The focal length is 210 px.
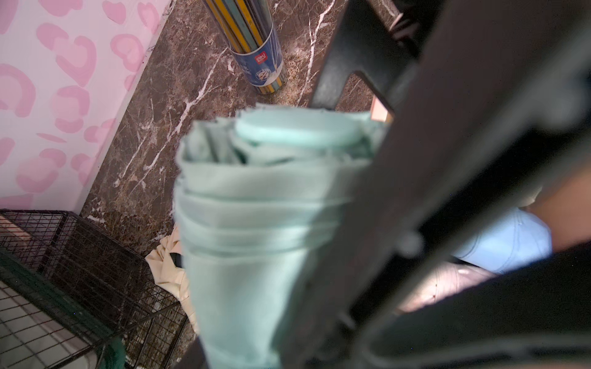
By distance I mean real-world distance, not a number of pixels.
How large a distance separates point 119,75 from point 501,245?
61.5 cm

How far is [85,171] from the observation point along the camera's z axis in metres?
0.40

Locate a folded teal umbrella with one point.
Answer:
(255, 224)

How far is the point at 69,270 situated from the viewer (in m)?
0.37

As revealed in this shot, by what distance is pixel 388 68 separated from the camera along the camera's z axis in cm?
8.6

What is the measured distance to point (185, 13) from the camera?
39.7cm

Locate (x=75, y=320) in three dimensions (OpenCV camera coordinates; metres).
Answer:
(-0.201, 0.121, 0.194)

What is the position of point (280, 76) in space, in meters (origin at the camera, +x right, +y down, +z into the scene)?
(-0.014, -0.159, 0.325)

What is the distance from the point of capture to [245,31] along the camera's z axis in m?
0.23

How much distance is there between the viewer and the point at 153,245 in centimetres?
35.0

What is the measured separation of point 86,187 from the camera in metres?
0.39

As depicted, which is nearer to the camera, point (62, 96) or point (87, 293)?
point (62, 96)

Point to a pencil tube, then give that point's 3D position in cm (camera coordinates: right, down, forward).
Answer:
(255, 57), at (-4.2, -15.1, 26.4)

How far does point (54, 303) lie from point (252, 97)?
336mm

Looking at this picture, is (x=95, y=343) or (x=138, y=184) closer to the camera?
(x=95, y=343)

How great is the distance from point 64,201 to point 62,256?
0.308 feet

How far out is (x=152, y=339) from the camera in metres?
0.33

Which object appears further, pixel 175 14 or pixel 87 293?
pixel 175 14

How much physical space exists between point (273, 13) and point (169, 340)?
0.54 m
